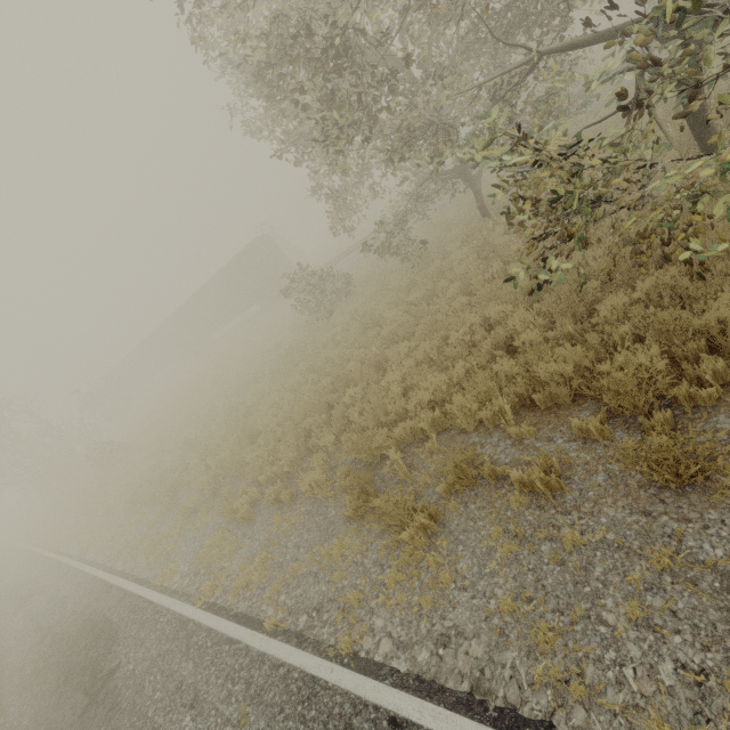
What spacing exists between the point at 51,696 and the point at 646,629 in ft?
34.1

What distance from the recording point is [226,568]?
723cm

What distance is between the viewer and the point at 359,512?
18.5ft

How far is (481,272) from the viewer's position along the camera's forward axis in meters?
9.81

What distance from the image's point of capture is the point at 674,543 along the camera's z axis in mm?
3229

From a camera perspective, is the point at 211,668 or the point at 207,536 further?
the point at 207,536

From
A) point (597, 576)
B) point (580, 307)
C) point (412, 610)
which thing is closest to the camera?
point (597, 576)

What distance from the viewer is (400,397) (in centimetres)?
796

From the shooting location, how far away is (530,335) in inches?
248

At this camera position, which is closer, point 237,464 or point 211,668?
point 211,668

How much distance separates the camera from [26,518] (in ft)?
98.3

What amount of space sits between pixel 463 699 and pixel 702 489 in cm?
291

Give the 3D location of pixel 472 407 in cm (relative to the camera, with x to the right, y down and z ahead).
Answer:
(170, 67, 575)

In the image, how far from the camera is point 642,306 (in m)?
5.41

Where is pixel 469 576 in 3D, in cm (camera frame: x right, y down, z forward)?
(118, 240, 413)

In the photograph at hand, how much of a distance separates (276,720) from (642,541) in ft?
14.1

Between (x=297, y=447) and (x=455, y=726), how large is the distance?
6327mm

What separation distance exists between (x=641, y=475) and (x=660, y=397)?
142 centimetres

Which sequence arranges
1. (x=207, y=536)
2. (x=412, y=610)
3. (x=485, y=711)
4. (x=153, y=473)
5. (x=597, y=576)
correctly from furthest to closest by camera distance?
(x=153, y=473)
(x=207, y=536)
(x=412, y=610)
(x=597, y=576)
(x=485, y=711)

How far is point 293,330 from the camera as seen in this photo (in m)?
19.2

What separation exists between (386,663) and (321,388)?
7.41 m
